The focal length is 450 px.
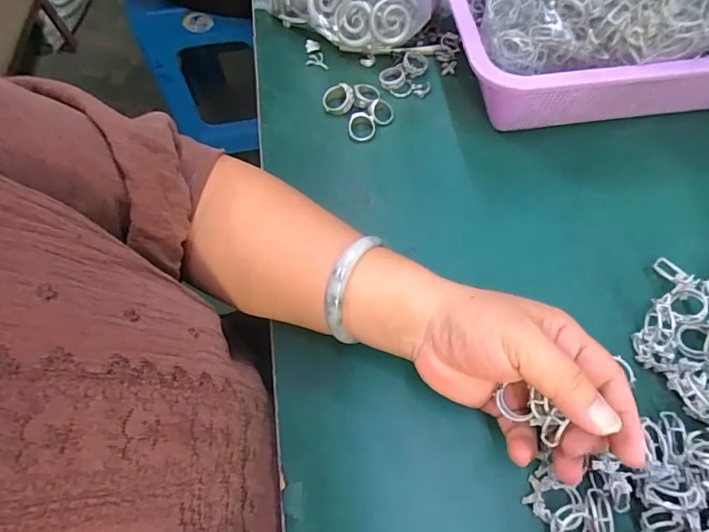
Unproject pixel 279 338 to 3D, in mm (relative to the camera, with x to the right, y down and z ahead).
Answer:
(-50, 50, 311)

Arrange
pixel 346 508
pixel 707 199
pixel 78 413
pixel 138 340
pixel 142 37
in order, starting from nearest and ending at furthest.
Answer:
pixel 78 413, pixel 138 340, pixel 346 508, pixel 707 199, pixel 142 37

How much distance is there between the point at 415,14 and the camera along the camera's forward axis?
39.8 centimetres

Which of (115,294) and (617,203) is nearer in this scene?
(115,294)

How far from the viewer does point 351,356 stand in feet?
1.00

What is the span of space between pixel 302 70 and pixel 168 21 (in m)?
0.65

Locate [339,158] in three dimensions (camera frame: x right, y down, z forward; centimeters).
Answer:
(-1.2, -9.3, 38.6)

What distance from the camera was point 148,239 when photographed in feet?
0.85

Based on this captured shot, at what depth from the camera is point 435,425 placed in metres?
0.28

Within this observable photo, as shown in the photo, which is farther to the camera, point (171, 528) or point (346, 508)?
point (346, 508)

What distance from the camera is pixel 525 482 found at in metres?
0.26

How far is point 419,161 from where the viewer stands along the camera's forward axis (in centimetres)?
37.7

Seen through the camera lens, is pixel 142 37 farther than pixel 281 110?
Yes

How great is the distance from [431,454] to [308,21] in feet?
1.29

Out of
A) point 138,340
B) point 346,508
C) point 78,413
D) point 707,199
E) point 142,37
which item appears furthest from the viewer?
point 142,37

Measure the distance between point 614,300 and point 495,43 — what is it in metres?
0.21

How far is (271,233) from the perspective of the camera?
0.895 ft

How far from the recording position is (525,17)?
0.34 m

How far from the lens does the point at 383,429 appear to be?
28.2cm

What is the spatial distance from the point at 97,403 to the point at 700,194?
16.76 inches

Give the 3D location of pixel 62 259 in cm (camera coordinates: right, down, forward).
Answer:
(-11.7, -0.3, 19.2)

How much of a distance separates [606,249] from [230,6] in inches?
29.01

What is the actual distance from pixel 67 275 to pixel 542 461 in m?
0.26
